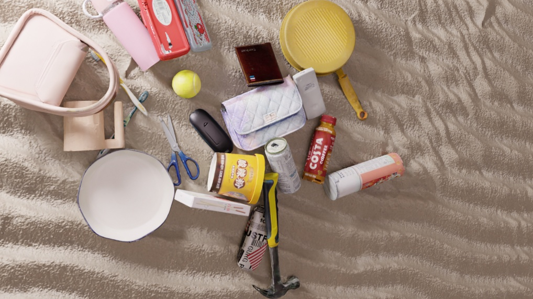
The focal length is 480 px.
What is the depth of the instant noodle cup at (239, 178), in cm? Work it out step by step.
Endpoints: (207, 178), (264, 178)
Actual span ≈ 13.2 cm
Span in the image = 264 - 207 = 57 px
Depth = focal length * actual span / span in the image = 480 * 13.2 / 57 = 111.2 cm
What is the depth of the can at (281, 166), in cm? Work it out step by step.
Endpoints: (272, 138), (293, 193)
Actual span ≈ 14.2 cm
Span in the image = sqrt((293 - 272)^2 + (193 - 138)^2) = 59 px
Depth = focal length * actual span / span in the image = 480 * 14.2 / 59 = 115.5 cm
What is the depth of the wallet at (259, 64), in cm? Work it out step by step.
Endpoints: (252, 44), (266, 85)
Actual span ≈ 10.5 cm
Span in the image = sqrt((266 - 252)^2 + (85 - 44)^2) = 43 px
Depth = focal length * actual span / span in the image = 480 * 10.5 / 43 = 117.2 cm
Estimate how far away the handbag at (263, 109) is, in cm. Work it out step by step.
Endpoints: (226, 129), (301, 99)
Actual span ≈ 19.6 cm
Span in the image = sqrt((301 - 226)^2 + (129 - 99)^2) = 81 px
Depth = focal length * actual span / span in the image = 480 * 19.6 / 81 = 116.1 cm
